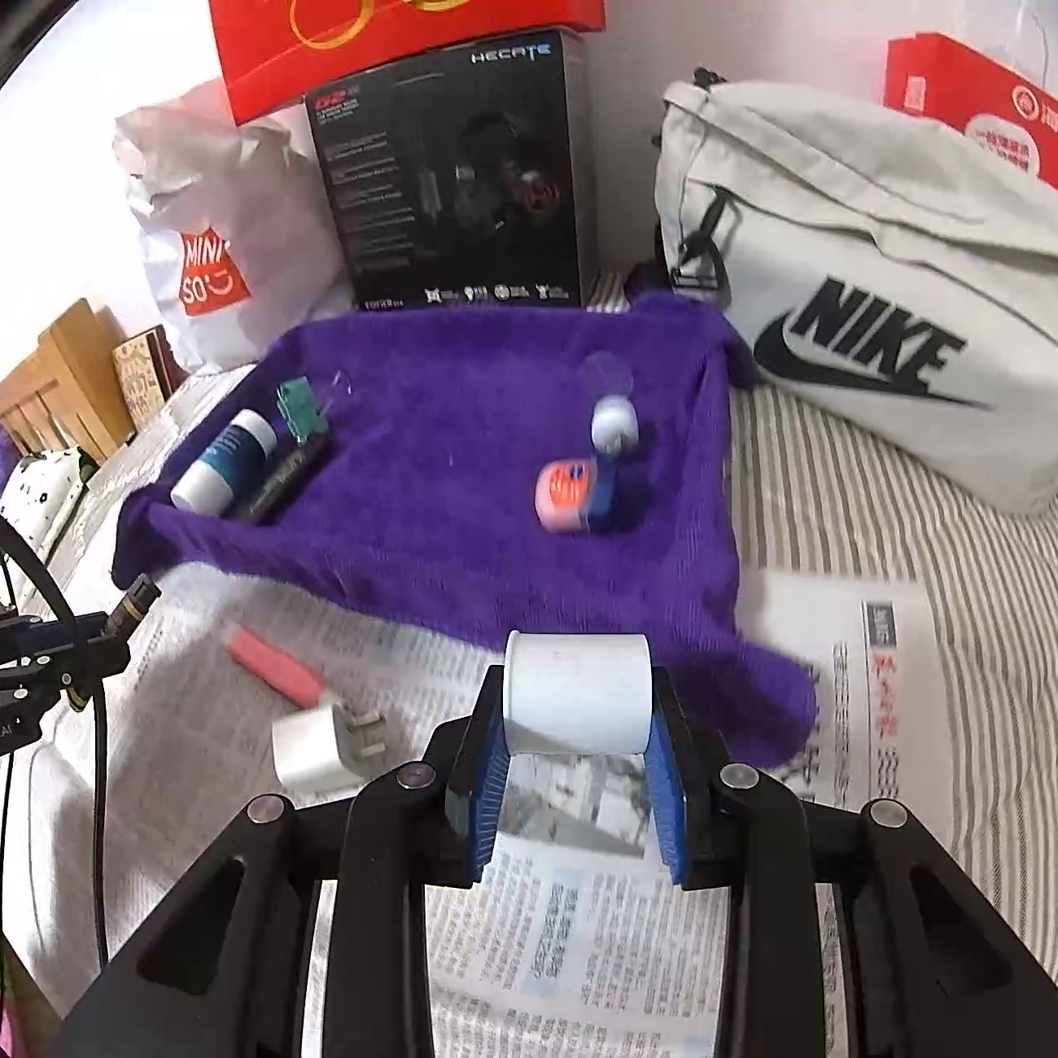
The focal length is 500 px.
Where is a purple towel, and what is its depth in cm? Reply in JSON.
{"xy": [415, 526], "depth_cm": 23.7}
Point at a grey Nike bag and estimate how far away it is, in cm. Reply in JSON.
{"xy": [899, 277], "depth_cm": 18.6}
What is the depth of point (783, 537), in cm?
22.3
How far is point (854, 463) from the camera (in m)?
0.251
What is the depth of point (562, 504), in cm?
21.4
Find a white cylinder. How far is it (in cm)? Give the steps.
Position in the image: (574, 692)
Edges: (503, 692), (652, 692)
Span in pixels = 652 − 503 = 149 px
True span ≈ 3.3 cm
Distance = focal length × true span ÷ span in pixels = 500 × 3.3 ÷ 149 = 11.1 cm
